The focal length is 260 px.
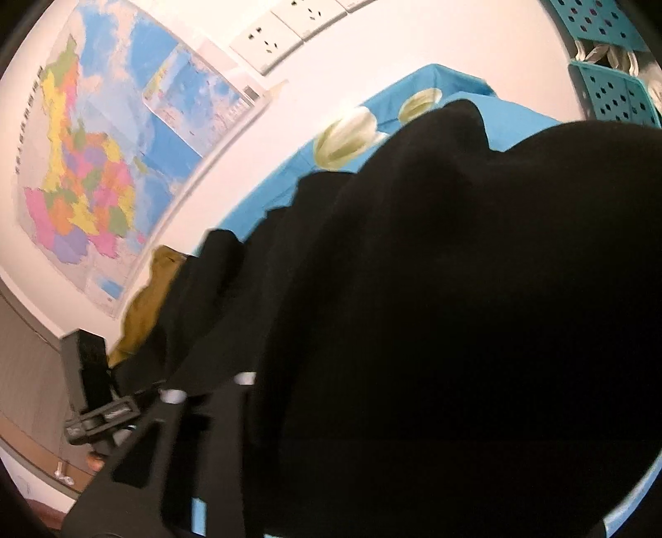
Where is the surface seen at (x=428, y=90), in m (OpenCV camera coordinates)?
(0.152, -0.271, 0.305)

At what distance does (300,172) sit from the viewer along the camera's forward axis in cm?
39.9

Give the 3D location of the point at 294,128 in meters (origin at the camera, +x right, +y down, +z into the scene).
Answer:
(-0.057, -0.224, 0.371)

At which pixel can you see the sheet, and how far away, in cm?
(435, 83), 29.6 cm

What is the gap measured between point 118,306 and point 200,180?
2.058ft

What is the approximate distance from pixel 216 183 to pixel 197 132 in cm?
10.5

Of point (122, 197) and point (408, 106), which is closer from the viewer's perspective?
point (408, 106)

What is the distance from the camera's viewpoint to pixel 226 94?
1.061 feet

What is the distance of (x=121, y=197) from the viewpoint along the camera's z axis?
0.41 m

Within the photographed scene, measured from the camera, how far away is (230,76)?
0.30 metres

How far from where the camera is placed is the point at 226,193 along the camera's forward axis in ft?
1.44

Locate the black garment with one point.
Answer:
[455,331]

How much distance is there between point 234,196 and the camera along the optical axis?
444mm

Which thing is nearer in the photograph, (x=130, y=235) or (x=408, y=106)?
(x=408, y=106)

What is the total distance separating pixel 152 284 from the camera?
0.38m

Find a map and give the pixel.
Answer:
[103,165]

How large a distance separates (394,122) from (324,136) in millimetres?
114

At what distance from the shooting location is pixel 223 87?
0.31m

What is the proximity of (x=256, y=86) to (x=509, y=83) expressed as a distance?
0.45m

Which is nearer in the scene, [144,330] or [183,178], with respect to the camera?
[144,330]
